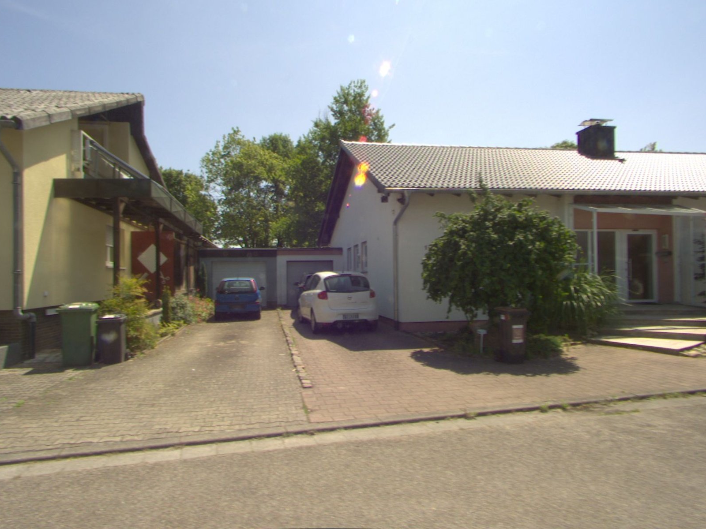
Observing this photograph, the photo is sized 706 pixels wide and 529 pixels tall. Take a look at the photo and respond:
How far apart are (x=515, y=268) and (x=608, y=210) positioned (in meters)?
4.99

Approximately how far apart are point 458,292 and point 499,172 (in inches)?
256

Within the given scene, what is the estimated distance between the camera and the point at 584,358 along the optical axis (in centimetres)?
798

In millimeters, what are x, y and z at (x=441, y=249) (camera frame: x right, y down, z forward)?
(1742, -282, 8744)

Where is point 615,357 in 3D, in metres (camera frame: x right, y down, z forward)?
(4.76, 1.63, 8.16)

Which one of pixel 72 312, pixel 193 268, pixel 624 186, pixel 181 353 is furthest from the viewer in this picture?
pixel 193 268

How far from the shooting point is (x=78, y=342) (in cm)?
733

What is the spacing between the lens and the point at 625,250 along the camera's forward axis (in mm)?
13063

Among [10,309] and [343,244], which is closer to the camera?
[10,309]

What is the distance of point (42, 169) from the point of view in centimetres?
825

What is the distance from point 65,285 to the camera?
9143 millimetres

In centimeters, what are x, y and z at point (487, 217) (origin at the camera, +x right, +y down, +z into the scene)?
(253, -85, 837)

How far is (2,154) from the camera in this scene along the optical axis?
7.63 m

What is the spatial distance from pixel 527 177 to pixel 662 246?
4368 mm

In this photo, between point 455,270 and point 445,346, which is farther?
point 445,346

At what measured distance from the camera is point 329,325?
35.6 ft

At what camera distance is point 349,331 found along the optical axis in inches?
459

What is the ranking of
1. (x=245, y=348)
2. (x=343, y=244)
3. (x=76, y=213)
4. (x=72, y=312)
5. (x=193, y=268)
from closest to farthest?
1. (x=72, y=312)
2. (x=245, y=348)
3. (x=76, y=213)
4. (x=193, y=268)
5. (x=343, y=244)

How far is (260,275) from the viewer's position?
20129 mm

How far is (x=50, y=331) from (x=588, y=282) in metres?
12.0

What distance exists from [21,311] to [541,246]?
9.37m

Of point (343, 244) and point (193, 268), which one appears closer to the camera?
point (193, 268)

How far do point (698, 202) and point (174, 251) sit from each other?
53.2 ft
